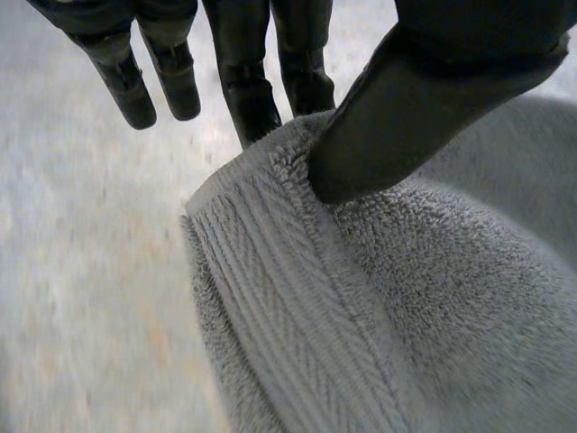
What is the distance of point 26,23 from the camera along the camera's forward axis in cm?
79.7

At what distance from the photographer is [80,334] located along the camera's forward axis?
1.706 ft

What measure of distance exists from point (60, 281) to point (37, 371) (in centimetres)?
12.9

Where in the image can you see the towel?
(442, 307)

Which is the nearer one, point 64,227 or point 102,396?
point 102,396

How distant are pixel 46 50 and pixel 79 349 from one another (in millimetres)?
656

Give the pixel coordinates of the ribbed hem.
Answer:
(288, 298)

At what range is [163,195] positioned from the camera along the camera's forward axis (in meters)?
0.625

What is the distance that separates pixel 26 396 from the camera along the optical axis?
48.1 cm

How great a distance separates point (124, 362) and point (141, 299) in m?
0.091

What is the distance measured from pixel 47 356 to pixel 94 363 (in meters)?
0.069

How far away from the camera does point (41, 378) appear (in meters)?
0.492

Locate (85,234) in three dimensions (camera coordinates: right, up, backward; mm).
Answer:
(-341, -24, -587)

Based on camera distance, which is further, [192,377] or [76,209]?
[76,209]

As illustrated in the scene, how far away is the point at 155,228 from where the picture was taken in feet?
1.959

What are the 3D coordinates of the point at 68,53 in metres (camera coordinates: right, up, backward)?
(-0.481, 0.362, -0.765)

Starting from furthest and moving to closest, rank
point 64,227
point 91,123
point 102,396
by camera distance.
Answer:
point 91,123 > point 64,227 > point 102,396

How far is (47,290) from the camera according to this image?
545 millimetres

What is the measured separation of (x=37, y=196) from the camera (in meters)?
0.615
